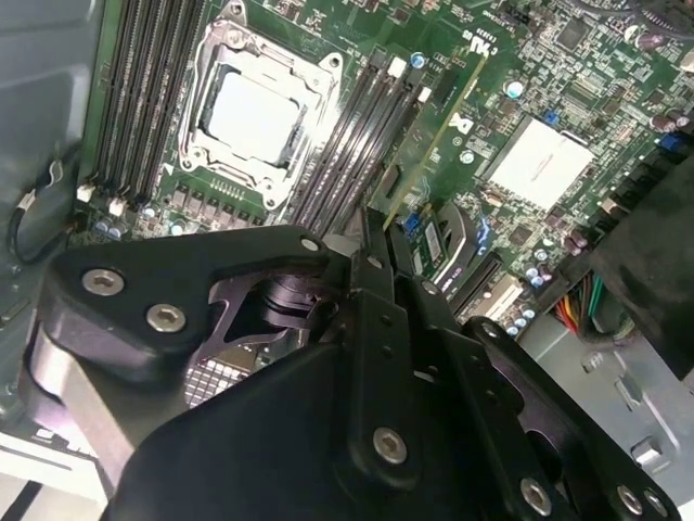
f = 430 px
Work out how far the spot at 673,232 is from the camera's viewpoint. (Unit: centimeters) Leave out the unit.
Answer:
21.1
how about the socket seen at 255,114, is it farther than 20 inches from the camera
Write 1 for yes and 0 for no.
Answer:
0
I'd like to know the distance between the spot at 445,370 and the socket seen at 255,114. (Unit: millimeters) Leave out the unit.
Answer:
194
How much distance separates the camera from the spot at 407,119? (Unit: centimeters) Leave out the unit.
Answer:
24.3
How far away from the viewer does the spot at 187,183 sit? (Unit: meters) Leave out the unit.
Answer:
0.273
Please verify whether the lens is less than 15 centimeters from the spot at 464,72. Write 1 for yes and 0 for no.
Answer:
0
